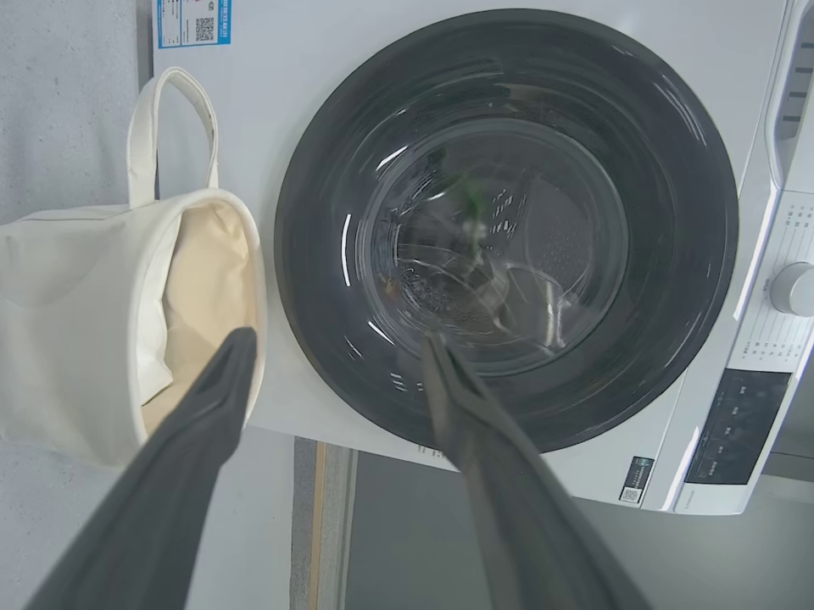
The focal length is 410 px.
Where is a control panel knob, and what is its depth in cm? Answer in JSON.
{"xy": [800, 287], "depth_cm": 42.3}
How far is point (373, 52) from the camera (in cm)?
48.8
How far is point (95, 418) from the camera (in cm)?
37.1
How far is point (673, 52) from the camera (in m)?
0.411
